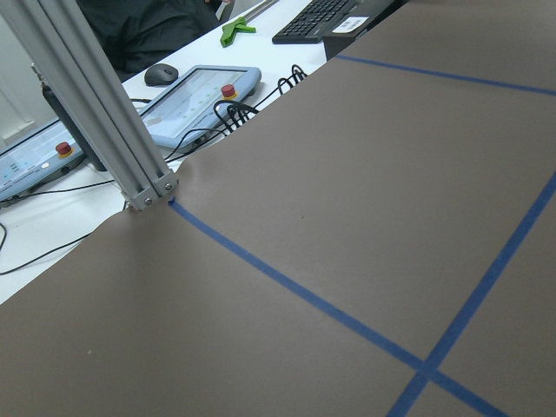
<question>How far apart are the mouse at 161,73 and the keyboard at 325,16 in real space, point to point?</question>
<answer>The distance of the mouse at 161,73 from the keyboard at 325,16 is about 442 mm.</answer>
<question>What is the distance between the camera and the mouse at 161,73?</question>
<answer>Relative to the camera, the mouse at 161,73 sits at a depth of 1002 mm.</answer>
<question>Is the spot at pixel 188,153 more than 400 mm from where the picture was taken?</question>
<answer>Yep</answer>
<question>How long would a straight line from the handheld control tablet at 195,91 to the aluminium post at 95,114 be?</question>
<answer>As the crow flies, the handheld control tablet at 195,91 to the aluminium post at 95,114 is 466 mm.</answer>
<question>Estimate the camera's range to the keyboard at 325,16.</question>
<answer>The distance from the camera to the keyboard at 325,16 is 1036 mm.</answer>
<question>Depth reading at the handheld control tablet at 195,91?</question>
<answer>The range from the camera to the handheld control tablet at 195,91 is 883 mm.</answer>
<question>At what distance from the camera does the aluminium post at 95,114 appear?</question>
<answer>Relative to the camera, the aluminium post at 95,114 sits at a depth of 444 mm.</answer>
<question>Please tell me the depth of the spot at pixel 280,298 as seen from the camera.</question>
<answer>Seen from the camera, the spot at pixel 280,298 lies at a depth of 375 mm.</answer>
